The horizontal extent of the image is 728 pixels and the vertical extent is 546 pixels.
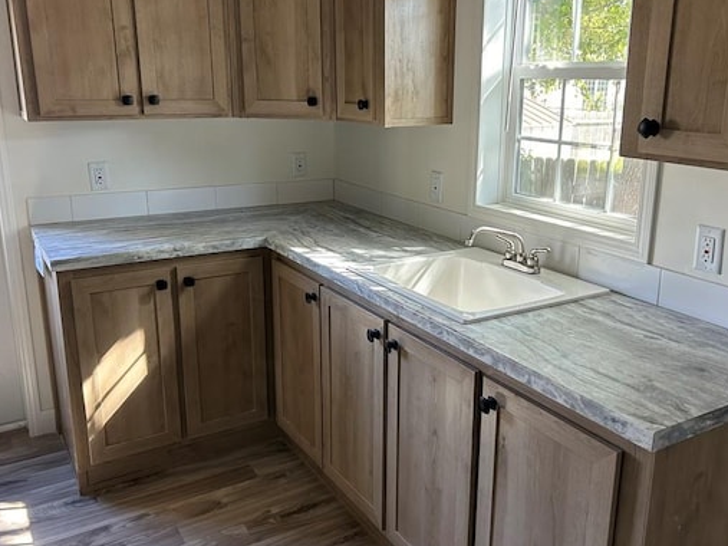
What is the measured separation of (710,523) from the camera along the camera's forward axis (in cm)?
140

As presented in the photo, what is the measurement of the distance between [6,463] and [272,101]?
1794mm

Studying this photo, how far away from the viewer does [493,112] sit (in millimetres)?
2383

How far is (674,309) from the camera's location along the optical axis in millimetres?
1783

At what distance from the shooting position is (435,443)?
71.9 inches

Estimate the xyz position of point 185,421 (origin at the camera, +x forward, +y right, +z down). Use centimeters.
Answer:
(271, -69, 58)

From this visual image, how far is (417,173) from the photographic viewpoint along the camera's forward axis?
2.74 metres

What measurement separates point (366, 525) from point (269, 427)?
73 centimetres

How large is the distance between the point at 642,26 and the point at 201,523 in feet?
6.85

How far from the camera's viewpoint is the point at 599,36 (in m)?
2.02

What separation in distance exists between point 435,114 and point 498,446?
1324 millimetres

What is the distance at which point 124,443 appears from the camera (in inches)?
103

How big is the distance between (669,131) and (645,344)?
0.50 meters

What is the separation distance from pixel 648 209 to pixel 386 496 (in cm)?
116

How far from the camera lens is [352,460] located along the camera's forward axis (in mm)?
2299

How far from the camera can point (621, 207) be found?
2026 millimetres

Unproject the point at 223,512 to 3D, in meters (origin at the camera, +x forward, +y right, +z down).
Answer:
(2.49, -0.50, 0.86)

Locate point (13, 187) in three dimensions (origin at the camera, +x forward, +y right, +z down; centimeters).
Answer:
(273, -136, -33)

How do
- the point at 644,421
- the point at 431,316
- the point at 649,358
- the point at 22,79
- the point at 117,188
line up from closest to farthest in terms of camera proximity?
the point at 644,421
the point at 649,358
the point at 431,316
the point at 22,79
the point at 117,188

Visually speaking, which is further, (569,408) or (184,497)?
(184,497)

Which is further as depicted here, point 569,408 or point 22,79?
point 22,79

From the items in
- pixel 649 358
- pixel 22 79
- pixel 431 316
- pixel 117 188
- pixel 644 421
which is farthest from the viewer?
pixel 117 188

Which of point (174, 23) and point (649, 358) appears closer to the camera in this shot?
point (649, 358)
